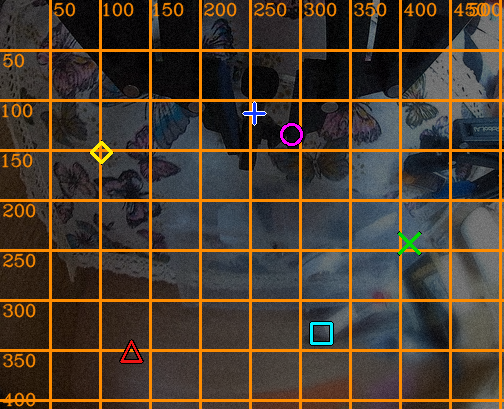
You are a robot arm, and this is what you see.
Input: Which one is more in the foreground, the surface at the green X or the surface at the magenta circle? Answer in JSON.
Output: {"value": "surface at the magenta circle"}
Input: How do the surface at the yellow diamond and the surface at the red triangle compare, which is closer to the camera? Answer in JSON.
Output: {"value": "surface at the yellow diamond"}
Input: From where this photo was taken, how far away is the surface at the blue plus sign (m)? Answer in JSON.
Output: {"value_m": 0.107}
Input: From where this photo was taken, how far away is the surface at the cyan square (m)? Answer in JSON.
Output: {"value_m": 0.315}
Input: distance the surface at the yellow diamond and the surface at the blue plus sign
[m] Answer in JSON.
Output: {"value_m": 0.149}
